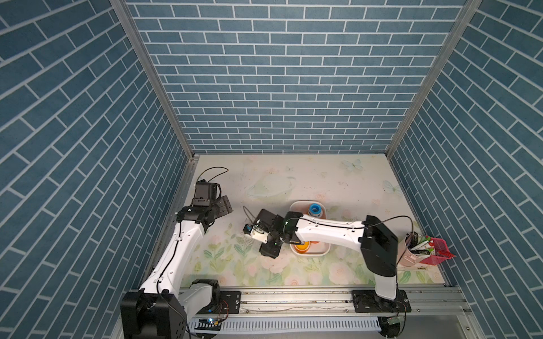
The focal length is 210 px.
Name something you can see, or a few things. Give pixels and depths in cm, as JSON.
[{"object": "aluminium base rail", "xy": [288, 302], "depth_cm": 76.6}]
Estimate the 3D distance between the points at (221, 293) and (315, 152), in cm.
87.3
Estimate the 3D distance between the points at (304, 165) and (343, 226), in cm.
69.3
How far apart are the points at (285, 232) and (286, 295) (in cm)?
34.8
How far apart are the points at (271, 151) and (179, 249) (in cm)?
86.5
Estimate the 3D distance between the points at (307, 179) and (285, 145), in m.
0.250
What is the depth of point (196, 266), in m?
0.835
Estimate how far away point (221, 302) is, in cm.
74.5
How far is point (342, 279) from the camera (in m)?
0.811
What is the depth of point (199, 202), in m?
0.621
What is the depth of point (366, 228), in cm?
52.9
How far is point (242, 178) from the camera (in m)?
1.124
